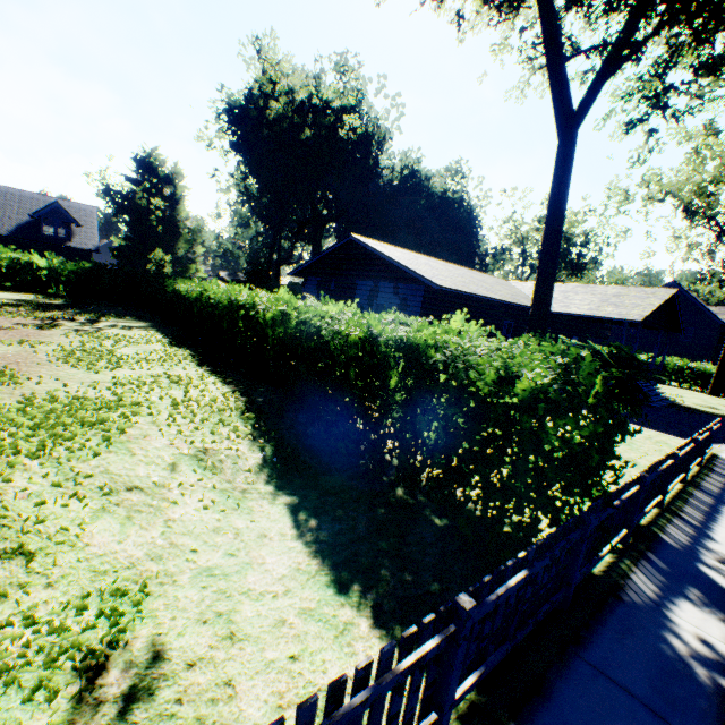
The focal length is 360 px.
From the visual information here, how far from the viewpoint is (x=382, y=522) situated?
5.76m

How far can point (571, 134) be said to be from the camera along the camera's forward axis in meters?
10.9

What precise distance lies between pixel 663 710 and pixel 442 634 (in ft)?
8.60

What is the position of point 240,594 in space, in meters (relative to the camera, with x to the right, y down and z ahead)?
(-1.36, 2.58, 4.04)

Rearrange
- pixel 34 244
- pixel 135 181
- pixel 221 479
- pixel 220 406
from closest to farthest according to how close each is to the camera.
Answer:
1. pixel 221 479
2. pixel 220 406
3. pixel 34 244
4. pixel 135 181

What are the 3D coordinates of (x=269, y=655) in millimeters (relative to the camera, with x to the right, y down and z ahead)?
(-880, 2758, 3414)

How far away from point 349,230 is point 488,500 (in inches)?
2135

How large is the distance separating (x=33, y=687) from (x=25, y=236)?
39.2m

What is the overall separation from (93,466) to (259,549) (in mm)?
2580

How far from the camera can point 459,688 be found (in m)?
3.08

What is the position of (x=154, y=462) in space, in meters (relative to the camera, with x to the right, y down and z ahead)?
(-3.14, 1.51, 5.47)

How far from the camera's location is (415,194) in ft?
158

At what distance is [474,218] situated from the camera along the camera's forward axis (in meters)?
54.9

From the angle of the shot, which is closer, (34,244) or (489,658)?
(489,658)

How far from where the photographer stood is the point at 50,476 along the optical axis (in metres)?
4.63

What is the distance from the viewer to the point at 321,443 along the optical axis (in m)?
8.09

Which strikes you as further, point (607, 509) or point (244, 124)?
point (244, 124)

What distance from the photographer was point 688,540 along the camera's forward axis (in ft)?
21.0

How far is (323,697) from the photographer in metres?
3.12

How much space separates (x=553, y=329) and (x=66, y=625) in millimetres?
26726

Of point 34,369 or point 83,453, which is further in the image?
point 34,369

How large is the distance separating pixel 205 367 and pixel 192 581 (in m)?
7.31

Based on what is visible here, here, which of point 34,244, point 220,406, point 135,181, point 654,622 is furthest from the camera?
point 135,181
